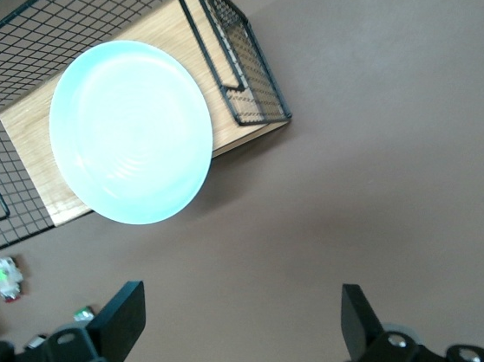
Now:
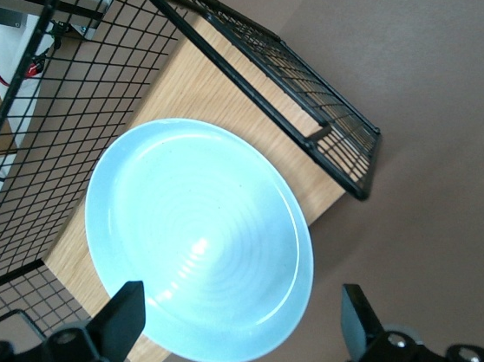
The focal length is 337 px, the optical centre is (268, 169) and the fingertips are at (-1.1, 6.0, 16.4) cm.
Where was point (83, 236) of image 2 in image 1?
[44, 105]
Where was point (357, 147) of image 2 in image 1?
[261, 110]
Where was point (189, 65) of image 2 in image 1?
[174, 15]
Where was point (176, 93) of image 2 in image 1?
[158, 29]
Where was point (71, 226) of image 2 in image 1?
[35, 94]
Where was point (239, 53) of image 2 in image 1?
[208, 23]
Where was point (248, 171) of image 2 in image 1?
[188, 100]
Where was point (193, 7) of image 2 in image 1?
out of view
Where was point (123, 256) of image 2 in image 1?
[72, 130]
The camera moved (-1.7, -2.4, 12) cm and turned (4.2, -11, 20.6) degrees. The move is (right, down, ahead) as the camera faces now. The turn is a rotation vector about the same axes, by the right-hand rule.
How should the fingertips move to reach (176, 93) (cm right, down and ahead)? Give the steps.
Match in image 1: (158, 29)
Lens distortion: small, but there's too little parallax to triangulate reliably
Depth by eye ≈ 23.8 cm
Right of the camera = (x - centre x) * depth / focal length = (176 - 268) * 23.8 / 337 = -6.5 cm
Down from the camera = (y - centre y) * depth / focal length = (93 - 169) * 23.8 / 337 = -5.4 cm
Offset = (right, down, depth) - fingertips = (-6.5, -5.4, 23.8) - (-1.1, 6.0, 16.4) = (-5.4, -11.4, 7.4) cm
Would closing now pinch that exact spot? no
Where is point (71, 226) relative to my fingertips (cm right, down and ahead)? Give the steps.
Match in image 1: (35, 94)
Lens distortion: small
Without the rotation = (35, 94) rotated by (-4.2, 11, -20.6) degrees = (114, 192)
Shift in x = 114 - 71 = 43 px
Pixels from centre = 114 - 268 = -154 px
Depth = (focal length * move right - pixels from centre * move ahead) / shift = (337 * (-1.7) - (-154) * 12) / 43 = (-572.9 - (-1848)) / 43 = 1275.1 / 43 = 29.7 cm
Right of the camera ≈ -17.5 cm
Down from the camera ≈ 5.1 cm
Offset = (right, down, depth) - fingertips = (-17.5, 5.1, 29.7) - (-1.1, 6.0, 16.4) = (-16.4, -0.9, 13.3) cm
Would closing now pinch that exact spot? no
